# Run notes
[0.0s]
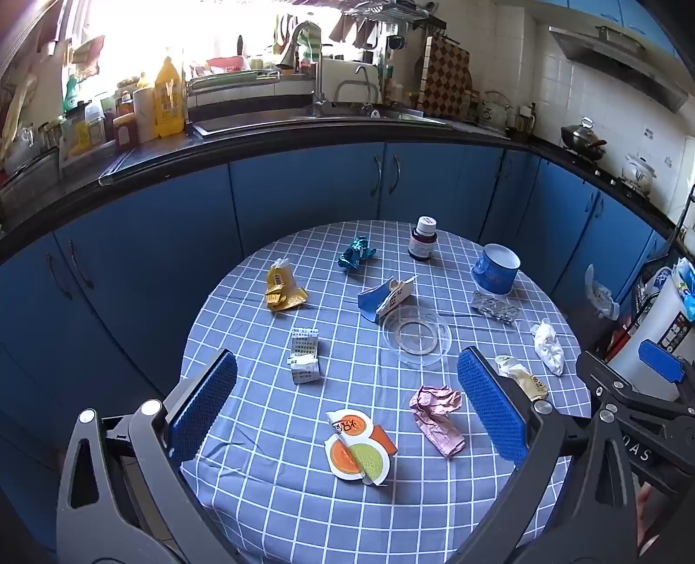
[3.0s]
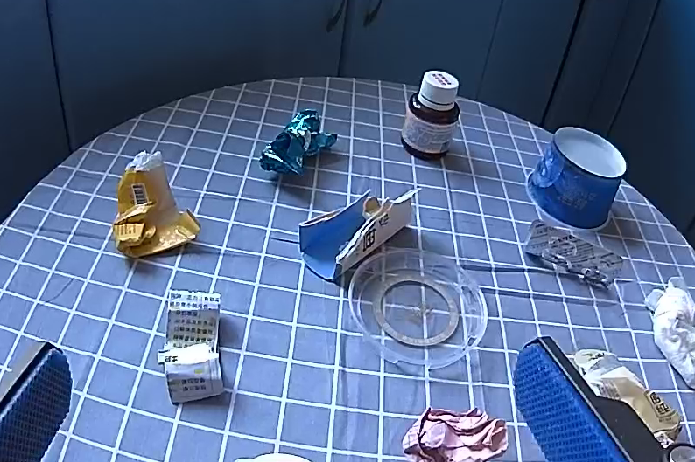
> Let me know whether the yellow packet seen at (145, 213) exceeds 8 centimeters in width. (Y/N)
N
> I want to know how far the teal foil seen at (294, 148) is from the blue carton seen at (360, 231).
A string stretched from the teal foil seen at (294, 148) to the blue carton seen at (360, 231) would measure 9.4 centimeters.
